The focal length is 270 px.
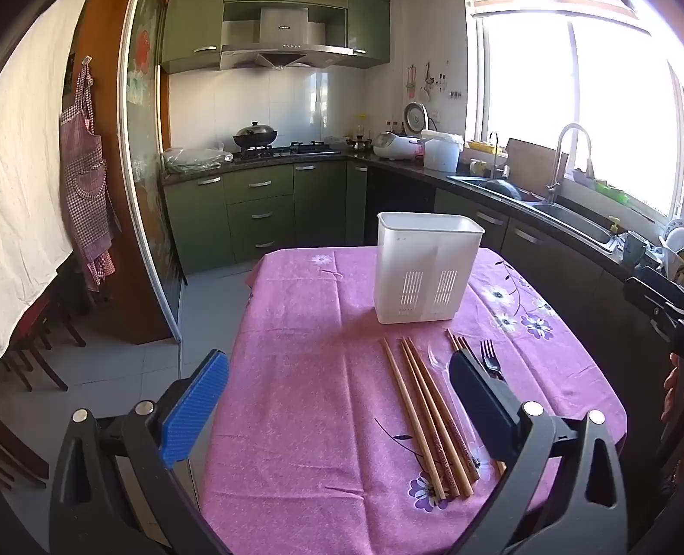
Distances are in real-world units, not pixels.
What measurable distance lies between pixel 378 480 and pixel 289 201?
5.763 feet

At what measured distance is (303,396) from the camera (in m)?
0.286

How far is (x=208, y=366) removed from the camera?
89 millimetres

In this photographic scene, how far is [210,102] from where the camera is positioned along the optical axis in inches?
61.18

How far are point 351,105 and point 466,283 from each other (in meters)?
2.331

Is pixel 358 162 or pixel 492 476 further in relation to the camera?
pixel 358 162

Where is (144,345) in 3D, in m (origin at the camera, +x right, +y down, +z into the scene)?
(-1.127, 0.391, 1.176)

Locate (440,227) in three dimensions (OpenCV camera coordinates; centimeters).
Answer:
(14.6, -7.4, 37.0)

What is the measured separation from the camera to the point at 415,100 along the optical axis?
1.659 meters

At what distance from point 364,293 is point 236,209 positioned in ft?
4.723

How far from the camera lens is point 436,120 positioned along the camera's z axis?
1567 mm

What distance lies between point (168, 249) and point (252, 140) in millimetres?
914

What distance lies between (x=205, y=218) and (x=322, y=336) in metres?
1.523

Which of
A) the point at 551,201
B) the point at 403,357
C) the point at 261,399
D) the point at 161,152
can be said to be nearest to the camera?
the point at 261,399

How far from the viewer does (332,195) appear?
1.871 metres

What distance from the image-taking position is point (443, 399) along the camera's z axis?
0.280 m

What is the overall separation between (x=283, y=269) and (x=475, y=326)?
0.378 meters

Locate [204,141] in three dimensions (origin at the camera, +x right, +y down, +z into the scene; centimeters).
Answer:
(-108.0, -107.3, 169.2)

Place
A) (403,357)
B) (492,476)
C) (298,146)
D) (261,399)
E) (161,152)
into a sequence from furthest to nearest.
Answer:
(298,146), (161,152), (403,357), (261,399), (492,476)

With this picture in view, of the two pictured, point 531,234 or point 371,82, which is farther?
point 371,82

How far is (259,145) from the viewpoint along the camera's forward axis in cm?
164.3

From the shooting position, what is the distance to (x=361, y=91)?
203.1 centimetres

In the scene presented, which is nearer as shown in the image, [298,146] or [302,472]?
[302,472]
